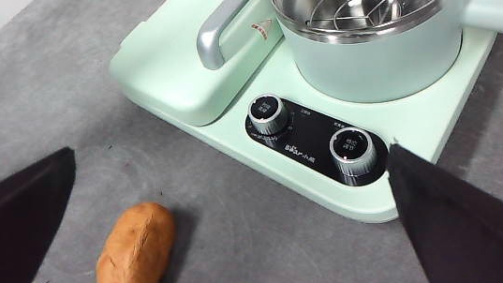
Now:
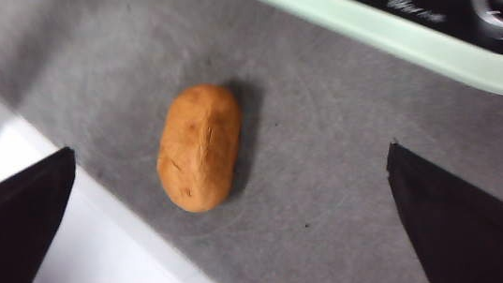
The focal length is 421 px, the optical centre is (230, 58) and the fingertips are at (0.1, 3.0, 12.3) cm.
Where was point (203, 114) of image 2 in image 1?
[144, 221]
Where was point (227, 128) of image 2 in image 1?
[160, 240]
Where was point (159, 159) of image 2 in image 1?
[100, 258]
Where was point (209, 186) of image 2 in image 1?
out of view
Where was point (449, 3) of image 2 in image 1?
[319, 150]
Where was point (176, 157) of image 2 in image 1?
[114, 255]
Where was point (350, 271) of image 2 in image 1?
out of view
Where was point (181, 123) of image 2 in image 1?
[125, 228]
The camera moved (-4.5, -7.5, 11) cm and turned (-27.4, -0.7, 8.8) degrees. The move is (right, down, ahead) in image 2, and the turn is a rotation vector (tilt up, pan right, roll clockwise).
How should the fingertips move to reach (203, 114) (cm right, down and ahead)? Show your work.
In image 1: (144, 221)
Lens distortion: small
Corrected for the turn = (144, 221) rotated by (27.4, 0.7, -8.8) degrees = (164, 23)
Disparity in y = 23 − 114 = -91 px
Pixels from centre = 23 − 58 = -35 px
Depth = (focal length × move down − pixels from centre × move ahead) ÷ disparity = (421 × (-7.5) − (-35) × 11) ÷ (-91) = (-3157.5 − (-385)) ÷ (-91) = -2772.5 ÷ (-91) = 30.5 cm
Right of the camera = (x − centre x) × depth ÷ focal length = (203 − 230) × 30.5 ÷ 421 = -2.0 cm
Down from the camera = (y − centre y) × depth ÷ focal length = (114 − 58) × 30.5 ÷ 421 = 4.1 cm
From the fingertips = (right, down, depth) − fingertips = (-2.0, 4.1, 30.5) − (0.1, 3.0, 12.3) = (-2.1, 1.1, 18.2) cm
Between the fingers? no
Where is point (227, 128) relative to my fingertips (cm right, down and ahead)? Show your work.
In image 1: (160, 240)
Lens distortion: small
Corrected for the turn = (160, 240) rotated by (27.4, 0.7, -8.8) degrees = (182, 36)
Disparity in y = 36 − 128 = -92 px
Pixels from centre = 36 − 58 = -22 px
Depth = (focal length × move down − pixels from centre × move ahead) ÷ disparity = (421 × (-7.5) − (-22) × 11) ÷ (-92) = (-3157.5 − (-242)) ÷ (-92) = -2915.5 ÷ (-92) = 31.7 cm
Right of the camera = (x − centre x) × depth ÷ focal length = (227 − 230) × 31.7 ÷ 421 = -0.2 cm
Down from the camera = (y − centre y) × depth ÷ focal length = (128 − 58) × 31.7 ÷ 421 = 5.3 cm
From the fingertips = (right, down, depth) − fingertips = (-0.2, 5.3, 31.7) − (0.1, 3.0, 12.3) = (-0.3, 2.3, 19.4) cm
Between the fingers? no
